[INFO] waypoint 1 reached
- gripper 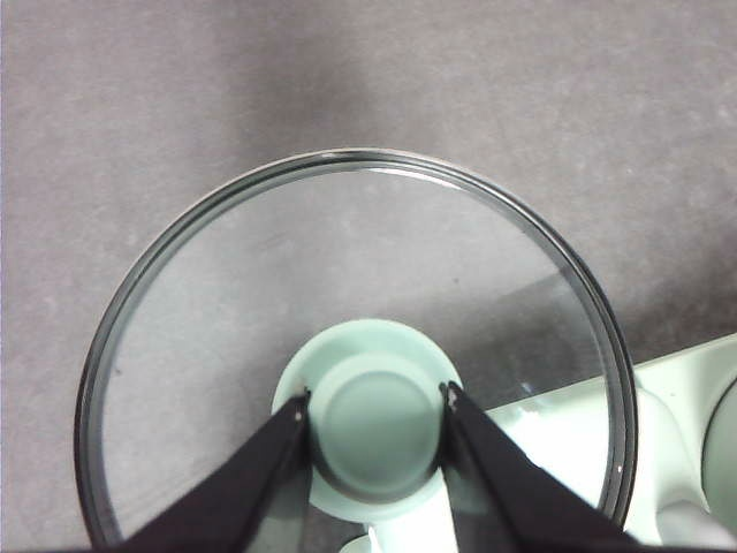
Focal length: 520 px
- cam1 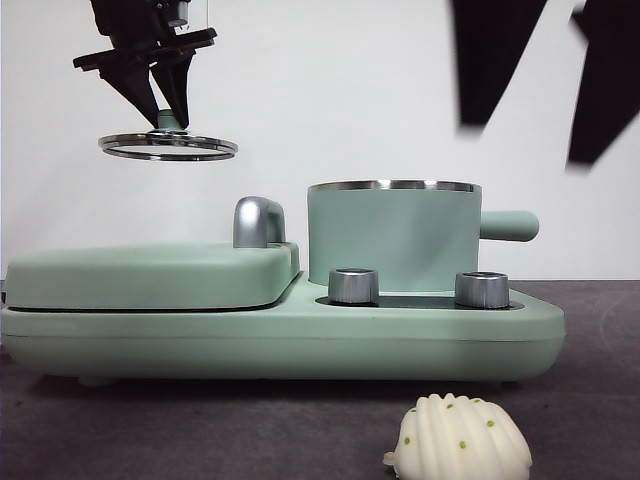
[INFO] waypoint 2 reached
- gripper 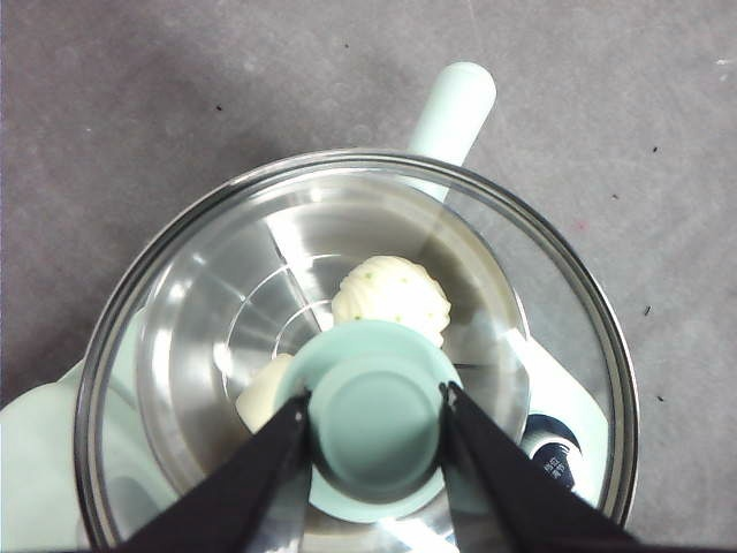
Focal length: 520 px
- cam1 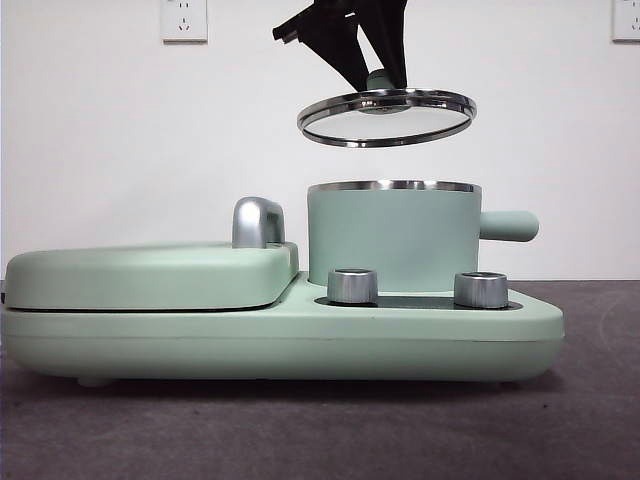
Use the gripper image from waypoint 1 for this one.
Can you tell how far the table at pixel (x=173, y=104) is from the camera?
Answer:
Approximately 37.7cm.
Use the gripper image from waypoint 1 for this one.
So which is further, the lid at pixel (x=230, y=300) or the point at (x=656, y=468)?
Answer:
Probably the lid at pixel (x=230, y=300).
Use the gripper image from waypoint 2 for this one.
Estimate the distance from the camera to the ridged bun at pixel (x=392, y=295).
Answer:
Close to 19.0cm.
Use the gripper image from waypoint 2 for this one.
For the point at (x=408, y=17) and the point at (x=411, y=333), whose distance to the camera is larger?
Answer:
The point at (x=408, y=17), I'd say.
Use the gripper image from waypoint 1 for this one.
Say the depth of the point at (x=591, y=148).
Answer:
Roughly 39.3cm from the viewpoint.
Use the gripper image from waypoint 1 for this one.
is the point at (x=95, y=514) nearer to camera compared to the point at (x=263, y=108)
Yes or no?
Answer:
Yes
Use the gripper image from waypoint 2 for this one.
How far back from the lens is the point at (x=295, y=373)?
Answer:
12.2cm.
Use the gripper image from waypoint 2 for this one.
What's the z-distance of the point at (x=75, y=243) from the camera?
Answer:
Around 33.9cm.
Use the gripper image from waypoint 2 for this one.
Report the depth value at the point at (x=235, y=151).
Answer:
Roughly 36.3cm from the viewpoint.
